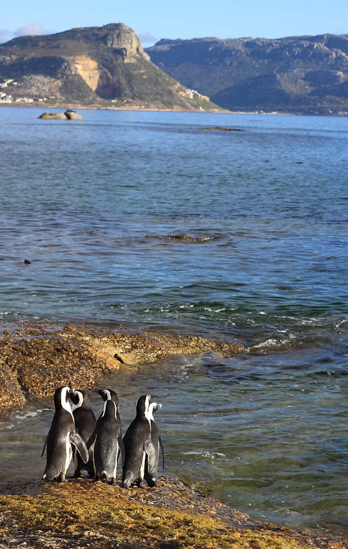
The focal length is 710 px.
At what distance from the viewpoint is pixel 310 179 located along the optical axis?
6655cm

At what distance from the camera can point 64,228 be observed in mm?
33998

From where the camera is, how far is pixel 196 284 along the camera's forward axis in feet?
77.9

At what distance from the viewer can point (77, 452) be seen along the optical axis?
1039cm

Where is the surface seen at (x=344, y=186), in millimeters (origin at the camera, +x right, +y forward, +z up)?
(14877, 61715, 7706)

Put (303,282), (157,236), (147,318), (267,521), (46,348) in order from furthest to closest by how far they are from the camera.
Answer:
(157,236) > (303,282) > (147,318) > (46,348) > (267,521)

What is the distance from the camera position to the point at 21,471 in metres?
10.9

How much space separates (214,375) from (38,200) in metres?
30.9

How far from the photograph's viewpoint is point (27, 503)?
29.7ft

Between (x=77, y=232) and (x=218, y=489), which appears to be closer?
(x=218, y=489)

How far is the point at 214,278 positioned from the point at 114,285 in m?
3.73

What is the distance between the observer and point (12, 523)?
8.30 metres

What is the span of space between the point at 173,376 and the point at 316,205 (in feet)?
115

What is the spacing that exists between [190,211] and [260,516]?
109 feet

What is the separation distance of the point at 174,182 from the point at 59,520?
52.3 m

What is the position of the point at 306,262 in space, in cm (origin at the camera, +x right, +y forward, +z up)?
(531, 2829, 48)

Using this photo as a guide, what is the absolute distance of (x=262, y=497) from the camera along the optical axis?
10759 millimetres

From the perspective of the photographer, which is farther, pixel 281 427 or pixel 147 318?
pixel 147 318

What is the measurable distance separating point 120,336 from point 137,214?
2343cm

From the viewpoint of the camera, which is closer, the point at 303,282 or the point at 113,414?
the point at 113,414

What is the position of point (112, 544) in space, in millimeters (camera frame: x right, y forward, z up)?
(-669, 7735, -2932)

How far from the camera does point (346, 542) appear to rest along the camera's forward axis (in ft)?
29.7

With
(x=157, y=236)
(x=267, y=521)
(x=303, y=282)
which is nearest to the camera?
(x=267, y=521)
